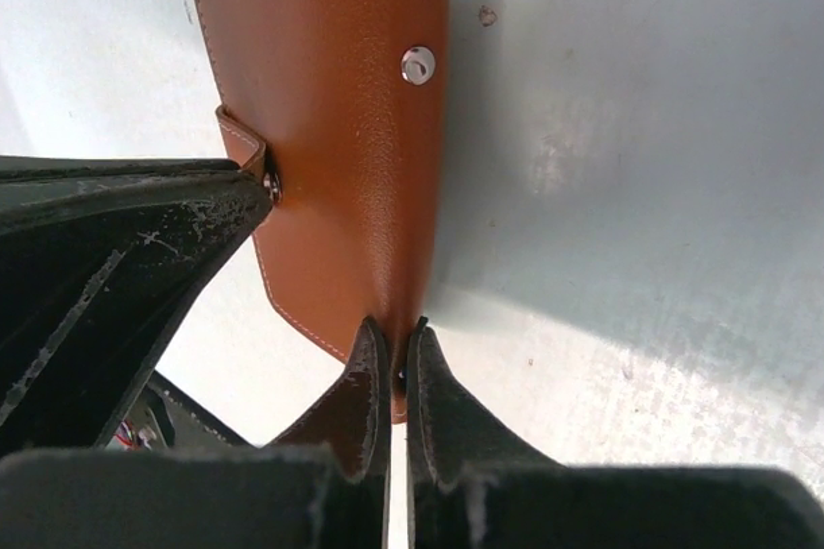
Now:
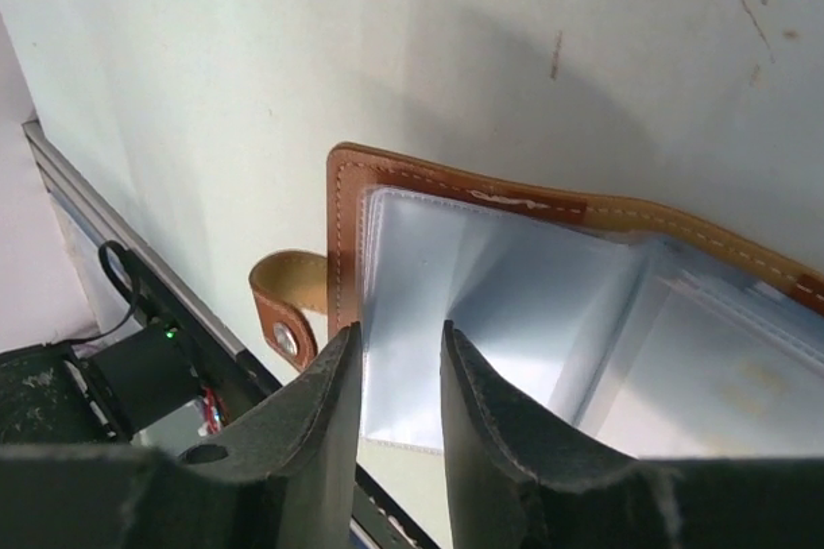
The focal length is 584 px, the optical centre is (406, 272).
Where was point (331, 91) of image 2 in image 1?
[94, 80]
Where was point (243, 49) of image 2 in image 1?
[38, 66]
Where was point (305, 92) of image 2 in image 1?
[82, 88]
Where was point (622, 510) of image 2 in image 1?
on the gripper
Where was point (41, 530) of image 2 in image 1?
on the gripper
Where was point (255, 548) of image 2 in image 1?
on the gripper
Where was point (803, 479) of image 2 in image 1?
on the gripper
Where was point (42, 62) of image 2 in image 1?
out of view
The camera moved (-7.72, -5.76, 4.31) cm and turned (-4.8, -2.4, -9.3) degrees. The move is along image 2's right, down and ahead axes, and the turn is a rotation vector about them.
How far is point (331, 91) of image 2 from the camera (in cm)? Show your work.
Match in image 1: (94, 80)
Lens distortion: small
With the camera's turn undone = (94, 80) rotated by (4.8, 2.4, 9.3) degrees = (154, -18)
Disparity in x = 154 - 331 = -177 px
Pixels from centre = 154 - 406 = -252 px
Depth = (focal length * move right - pixels from centre * move ahead) / disparity = (584 * (-7.72) - (-252) * 4.31) / (-177) = (-4508.48 - (-1086.12)) / (-177) = -3422.36 / (-177) = 19.3 cm
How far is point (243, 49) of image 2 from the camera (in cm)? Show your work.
Match in image 1: (38, 66)
Lens distortion: small
With the camera's turn undone = (38, 66) rotated by (4.8, 2.4, 9.3) degrees = (100, -41)
Disparity in x = 100 - 243 = -143 px
Pixels from centre = 100 - 406 = -306 px
Depth = (focal length * move right - pixels from centre * move ahead) / disparity = (584 * (-7.72) - (-306) * 4.31) / (-143) = (-4508.48 - (-1318.86)) / (-143) = -3189.62 / (-143) = 22.3 cm
